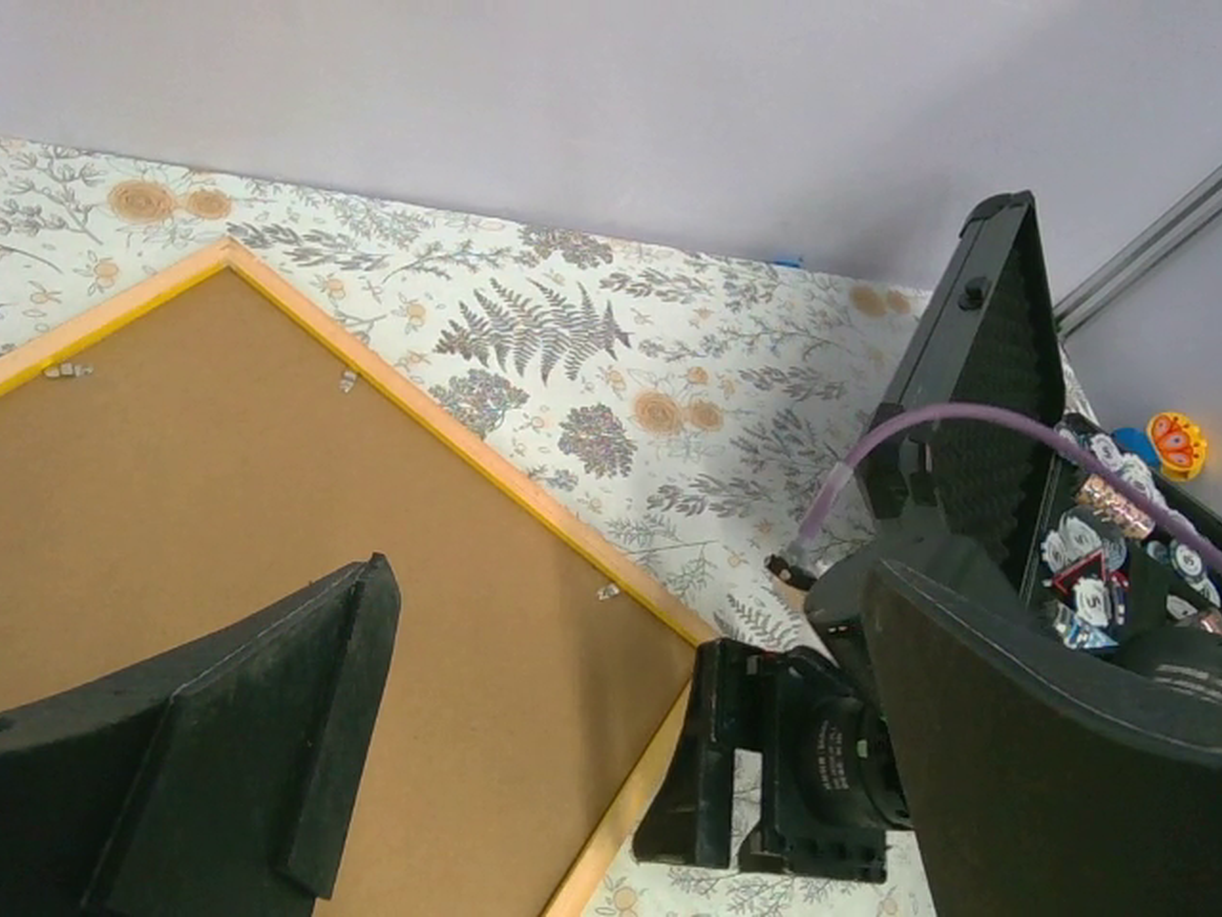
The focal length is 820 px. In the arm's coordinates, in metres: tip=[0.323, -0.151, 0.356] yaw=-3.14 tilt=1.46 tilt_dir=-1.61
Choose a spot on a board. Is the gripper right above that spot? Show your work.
Board: pixel (77, 516)
Spot straight below the gripper: (387, 848)
Offset right in the image ≈ -0.191 m
Offset up in the image ≈ 0.153 m
Image right, in the arm's axes = (cos(yaw), sin(yaw)) = (cos(-3.14), sin(-3.14)) = (-1.000, -0.002)
Image up, in the arm's axes = (-sin(yaw), cos(yaw)) = (0.002, -1.000)
Move = offset right × image right + offset up × image up = -0.191 × (-1.000, -0.002) + 0.153 × (0.002, -1.000) = (0.191, -0.153) m
Target = tip + move = (0.323, -0.151) + (0.191, -0.153) = (0.514, -0.304) m
Length of the move = √(0.191² + (-0.153)²) = 0.245 m
Lined up (within 0.02 m)? 0.245 ≥ 0.02, so no
